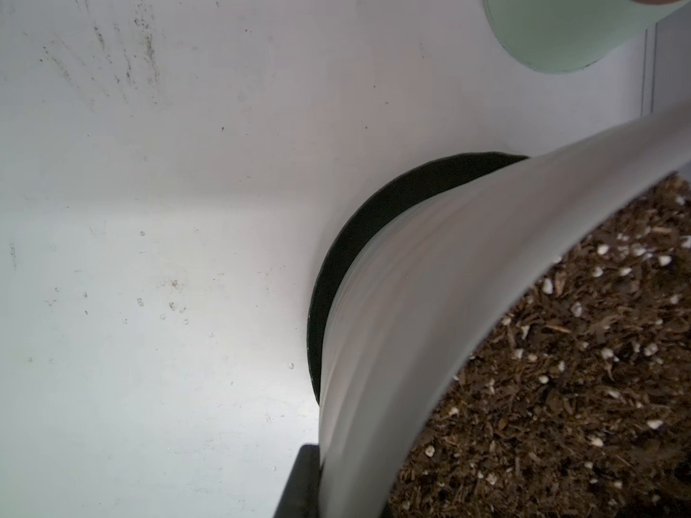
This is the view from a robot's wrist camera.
- required lateral move for the soil at pixel x=599, y=367: right
- forward reach from the fingertips to the soil at pixel x=599, y=367: 2.0 inches
